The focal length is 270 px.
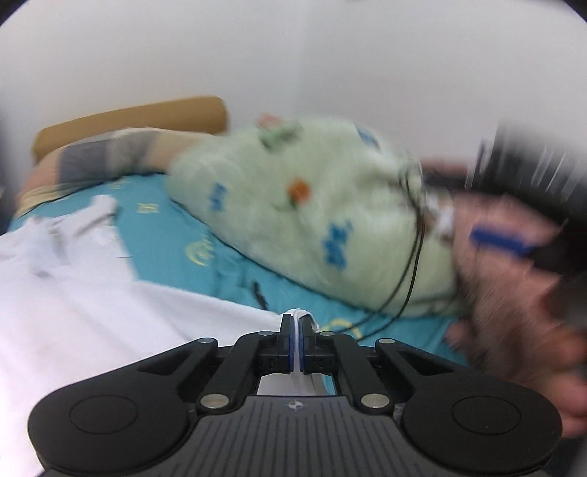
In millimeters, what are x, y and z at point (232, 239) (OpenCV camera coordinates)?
(-105, -25, 434)

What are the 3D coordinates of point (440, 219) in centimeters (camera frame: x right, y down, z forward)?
(18.8, -4.7, 32.2)

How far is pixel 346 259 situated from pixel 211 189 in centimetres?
25.8

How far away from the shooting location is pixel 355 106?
85.2 cm

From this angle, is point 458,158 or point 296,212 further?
point 458,158

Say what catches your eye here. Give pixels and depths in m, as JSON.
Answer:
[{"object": "teal bedsheet", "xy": [172, 235], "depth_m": 0.418}, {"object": "white garment", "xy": [92, 301], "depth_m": 0.249}]

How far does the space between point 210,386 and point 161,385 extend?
1.4 centimetres

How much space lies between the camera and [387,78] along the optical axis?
0.70 meters

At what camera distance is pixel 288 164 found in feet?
1.28

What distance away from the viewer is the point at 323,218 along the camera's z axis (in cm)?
34.9

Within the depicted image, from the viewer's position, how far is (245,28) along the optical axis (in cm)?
87.2

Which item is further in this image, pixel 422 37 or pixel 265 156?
pixel 422 37

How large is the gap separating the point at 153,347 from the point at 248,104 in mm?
1180

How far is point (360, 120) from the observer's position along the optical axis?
852 millimetres

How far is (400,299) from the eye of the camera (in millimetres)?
331

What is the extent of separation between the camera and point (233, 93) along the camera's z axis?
1.04 metres

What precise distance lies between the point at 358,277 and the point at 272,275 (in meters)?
0.13
